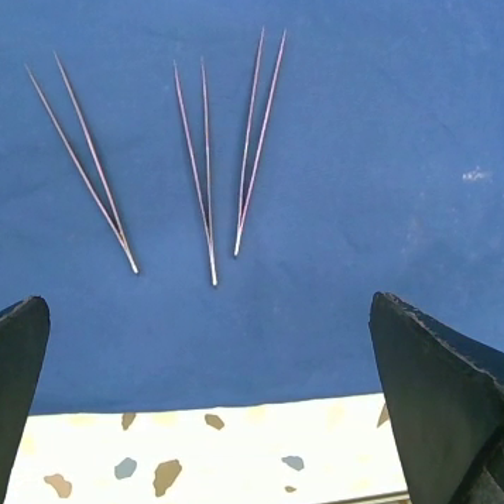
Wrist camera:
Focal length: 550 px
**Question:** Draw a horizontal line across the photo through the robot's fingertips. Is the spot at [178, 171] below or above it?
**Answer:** above

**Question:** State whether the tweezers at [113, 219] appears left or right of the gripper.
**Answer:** left

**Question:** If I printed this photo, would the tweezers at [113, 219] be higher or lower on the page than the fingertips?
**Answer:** higher

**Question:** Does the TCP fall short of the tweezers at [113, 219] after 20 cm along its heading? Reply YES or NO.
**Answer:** NO

